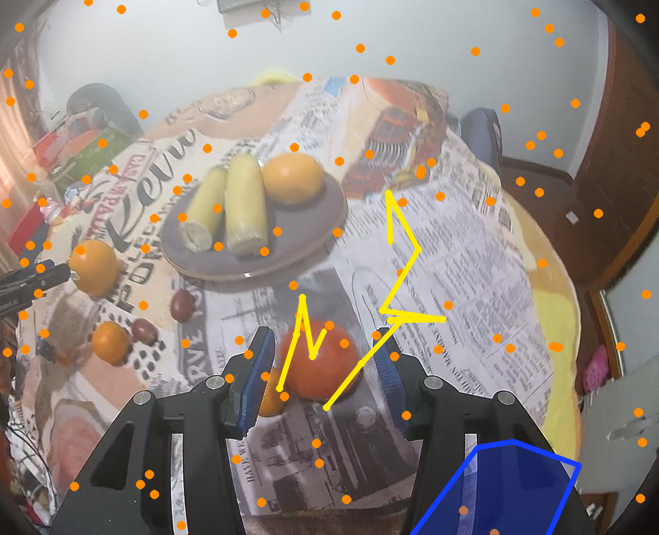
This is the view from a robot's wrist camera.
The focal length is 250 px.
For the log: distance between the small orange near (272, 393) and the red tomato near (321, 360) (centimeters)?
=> 3.8 cm
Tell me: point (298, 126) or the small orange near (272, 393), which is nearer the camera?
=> The small orange near (272, 393)
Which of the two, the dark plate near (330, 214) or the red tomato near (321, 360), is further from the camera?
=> The dark plate
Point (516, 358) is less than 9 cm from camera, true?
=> No
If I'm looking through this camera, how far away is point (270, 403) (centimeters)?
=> 13.2 cm
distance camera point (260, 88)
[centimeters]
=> 47.4 cm
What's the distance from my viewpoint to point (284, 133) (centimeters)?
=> 36.4 cm
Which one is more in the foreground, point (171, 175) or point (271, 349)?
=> Point (271, 349)
